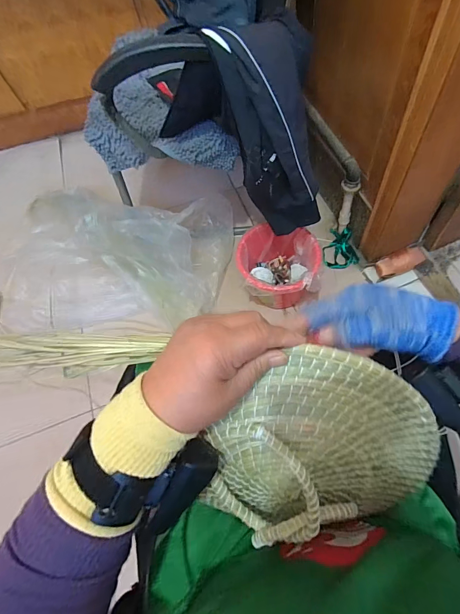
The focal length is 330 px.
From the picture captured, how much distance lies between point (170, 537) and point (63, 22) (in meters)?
1.529

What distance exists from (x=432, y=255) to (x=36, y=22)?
5.033 feet

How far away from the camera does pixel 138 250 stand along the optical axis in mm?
965

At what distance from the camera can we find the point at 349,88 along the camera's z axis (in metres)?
0.788

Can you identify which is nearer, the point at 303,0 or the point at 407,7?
the point at 407,7

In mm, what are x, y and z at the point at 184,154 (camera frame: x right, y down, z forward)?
(-97, -352, 744)

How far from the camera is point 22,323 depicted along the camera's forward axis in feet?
3.390

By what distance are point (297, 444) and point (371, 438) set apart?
67 millimetres

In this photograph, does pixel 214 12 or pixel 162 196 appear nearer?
pixel 214 12

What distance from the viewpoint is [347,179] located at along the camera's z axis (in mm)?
851

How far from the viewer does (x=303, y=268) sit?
91.1 centimetres

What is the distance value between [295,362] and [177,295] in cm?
71.2

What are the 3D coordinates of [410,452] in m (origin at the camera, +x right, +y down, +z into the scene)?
(0.176, 0.137, 0.318)

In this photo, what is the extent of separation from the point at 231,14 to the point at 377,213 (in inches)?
26.06

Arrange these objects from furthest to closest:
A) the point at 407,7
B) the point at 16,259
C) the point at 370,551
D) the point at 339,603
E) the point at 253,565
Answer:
the point at 16,259, the point at 407,7, the point at 253,565, the point at 370,551, the point at 339,603

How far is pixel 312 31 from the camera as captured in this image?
32.22 inches

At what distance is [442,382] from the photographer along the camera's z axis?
0.981 ft

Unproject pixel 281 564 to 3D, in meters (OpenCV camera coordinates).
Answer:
(0.052, 0.234, 0.334)

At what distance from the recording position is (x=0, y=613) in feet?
0.820

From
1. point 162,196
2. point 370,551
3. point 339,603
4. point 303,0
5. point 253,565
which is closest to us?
point 339,603

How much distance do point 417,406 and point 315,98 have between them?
3.248 feet

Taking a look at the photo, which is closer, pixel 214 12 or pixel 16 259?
pixel 214 12

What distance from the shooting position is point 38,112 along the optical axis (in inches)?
53.11
